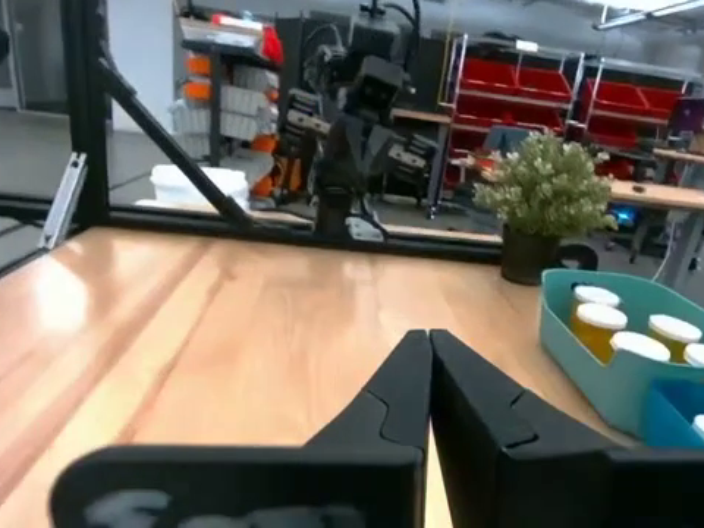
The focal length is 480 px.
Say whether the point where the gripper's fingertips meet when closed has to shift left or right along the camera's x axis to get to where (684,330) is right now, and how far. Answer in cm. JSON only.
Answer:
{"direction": "right", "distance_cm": 29.3}

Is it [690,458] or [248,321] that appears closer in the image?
[690,458]

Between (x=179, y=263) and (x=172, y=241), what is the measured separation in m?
0.095

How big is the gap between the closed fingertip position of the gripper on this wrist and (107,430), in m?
0.305

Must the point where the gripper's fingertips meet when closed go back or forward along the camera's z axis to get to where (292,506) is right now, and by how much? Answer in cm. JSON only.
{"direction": "back", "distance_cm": 7.3}

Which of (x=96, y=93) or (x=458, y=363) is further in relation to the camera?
(x=96, y=93)

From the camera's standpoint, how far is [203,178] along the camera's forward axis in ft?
2.349

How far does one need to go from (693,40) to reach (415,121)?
295.3cm

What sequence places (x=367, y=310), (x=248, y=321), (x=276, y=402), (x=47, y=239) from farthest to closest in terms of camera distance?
(x=47, y=239) → (x=367, y=310) → (x=248, y=321) → (x=276, y=402)

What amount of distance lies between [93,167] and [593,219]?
70.9 centimetres

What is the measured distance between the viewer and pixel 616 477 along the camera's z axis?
34 mm

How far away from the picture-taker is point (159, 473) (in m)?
0.035

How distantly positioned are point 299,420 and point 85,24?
59.8 cm

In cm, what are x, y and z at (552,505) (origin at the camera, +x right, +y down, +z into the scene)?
(1.9, 2.3, 4.4)

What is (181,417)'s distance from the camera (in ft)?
1.155

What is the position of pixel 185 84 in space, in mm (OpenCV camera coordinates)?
(-902, -977, 2621)

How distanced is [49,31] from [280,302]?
18.183 ft

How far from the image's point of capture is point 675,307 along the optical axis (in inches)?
18.87

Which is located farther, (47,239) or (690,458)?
(47,239)

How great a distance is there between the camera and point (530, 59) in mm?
4485

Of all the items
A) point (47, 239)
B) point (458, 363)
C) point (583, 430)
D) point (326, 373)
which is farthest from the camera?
point (47, 239)

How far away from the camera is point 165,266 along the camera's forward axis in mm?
621

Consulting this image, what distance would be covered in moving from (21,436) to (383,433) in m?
0.353

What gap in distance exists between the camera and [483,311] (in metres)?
0.591

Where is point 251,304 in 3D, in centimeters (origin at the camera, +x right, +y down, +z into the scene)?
(-11.3, 4.6, 54.1)

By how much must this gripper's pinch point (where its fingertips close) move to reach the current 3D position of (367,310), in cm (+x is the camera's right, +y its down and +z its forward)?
(0.2, 3.6, 45.2)

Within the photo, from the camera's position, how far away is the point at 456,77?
178.41 inches
